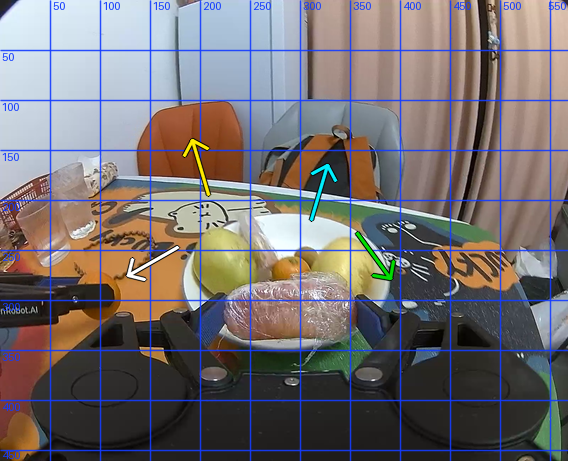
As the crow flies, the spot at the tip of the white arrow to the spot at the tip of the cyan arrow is 59 cm.
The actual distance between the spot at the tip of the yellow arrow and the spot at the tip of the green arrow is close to 105 cm.
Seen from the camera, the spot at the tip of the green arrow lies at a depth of 30 cm.
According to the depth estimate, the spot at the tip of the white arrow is 30 cm from the camera.
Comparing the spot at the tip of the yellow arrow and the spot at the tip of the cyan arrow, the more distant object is the spot at the tip of the yellow arrow.
